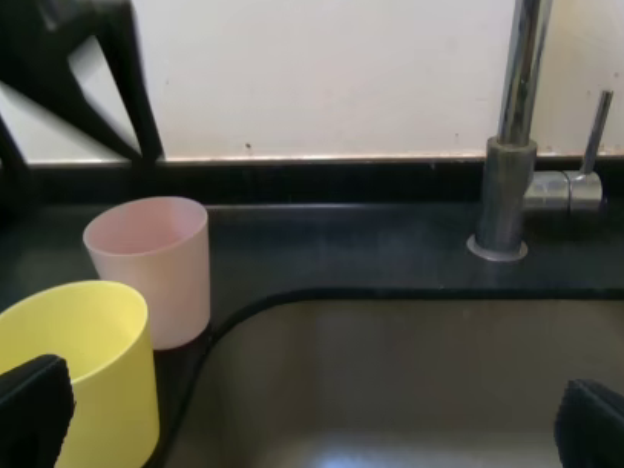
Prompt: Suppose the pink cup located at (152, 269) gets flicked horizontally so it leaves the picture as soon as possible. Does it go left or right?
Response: Left.

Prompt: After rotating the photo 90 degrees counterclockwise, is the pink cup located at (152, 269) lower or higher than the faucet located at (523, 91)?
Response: Lower.

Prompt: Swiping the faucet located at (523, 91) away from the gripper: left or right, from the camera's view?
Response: Right.

